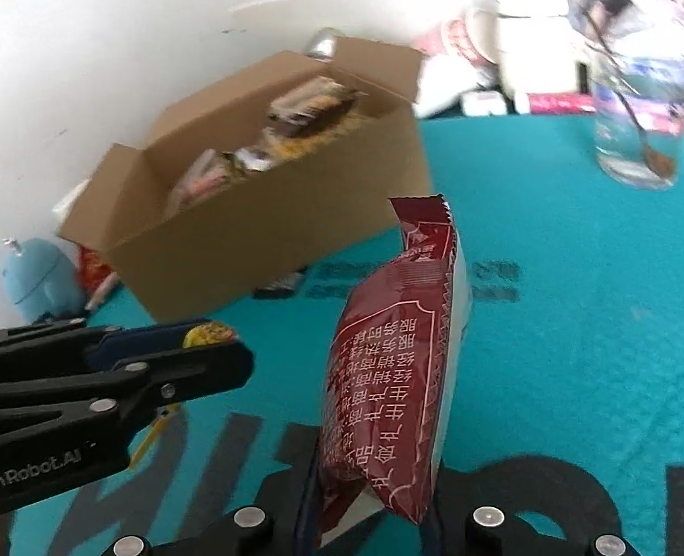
how far away is the spoon at (660, 163) from the camera in this shot
(in cm) No need to be exact.
=> roughly 23 cm
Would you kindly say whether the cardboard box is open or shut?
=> The cardboard box is open, with its flaps folded outward.
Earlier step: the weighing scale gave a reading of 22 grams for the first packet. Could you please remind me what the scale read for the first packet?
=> 22 grams
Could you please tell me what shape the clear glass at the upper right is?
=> The clear glass is roughly cylindrical.
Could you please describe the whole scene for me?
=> A dark red packet with Chinese text is held by a black gripper above a teal surface with dark lettering. Behind it is a brown cardboard box containing packaged items, with a clear glass and assorted objects near a pale wall. Another black gripper arm reaches in from the left, near a small blue object.
Judging from the image, how far is the spoon at (660, 163) from the dark red snack packet at (397, 358) in cm? No need to be exact.
=> roughly 29 cm
